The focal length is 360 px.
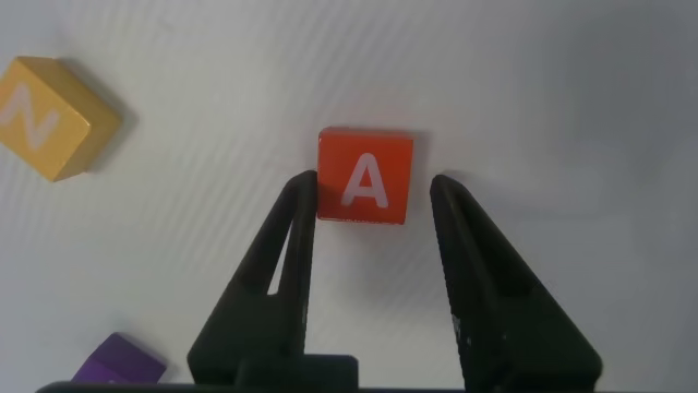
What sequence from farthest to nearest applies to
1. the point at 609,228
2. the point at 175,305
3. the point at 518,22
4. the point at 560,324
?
1. the point at 175,305
2. the point at 609,228
3. the point at 518,22
4. the point at 560,324

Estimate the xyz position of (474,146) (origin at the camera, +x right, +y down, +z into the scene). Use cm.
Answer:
(4.6, -1.9, 12.6)

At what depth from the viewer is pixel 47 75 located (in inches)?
4.44

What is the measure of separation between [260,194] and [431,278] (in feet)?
0.249

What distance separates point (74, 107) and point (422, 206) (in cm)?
12.2

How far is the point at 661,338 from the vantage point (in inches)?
5.76

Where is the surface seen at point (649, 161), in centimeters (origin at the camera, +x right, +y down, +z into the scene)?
(10.7, -1.4, 12.4)

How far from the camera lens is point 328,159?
113 millimetres

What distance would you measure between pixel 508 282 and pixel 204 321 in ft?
0.416

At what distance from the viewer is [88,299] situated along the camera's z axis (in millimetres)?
156

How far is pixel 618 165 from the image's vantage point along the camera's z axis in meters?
0.125

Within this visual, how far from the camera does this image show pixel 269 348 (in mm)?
77

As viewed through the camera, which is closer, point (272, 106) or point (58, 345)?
point (272, 106)

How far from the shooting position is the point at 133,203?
140 millimetres

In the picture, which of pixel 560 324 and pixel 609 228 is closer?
pixel 560 324

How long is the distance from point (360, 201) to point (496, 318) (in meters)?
0.054

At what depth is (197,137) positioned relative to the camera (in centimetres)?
13.0

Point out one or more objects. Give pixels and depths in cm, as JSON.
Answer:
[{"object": "block", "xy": [366, 174], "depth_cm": 11.4}]
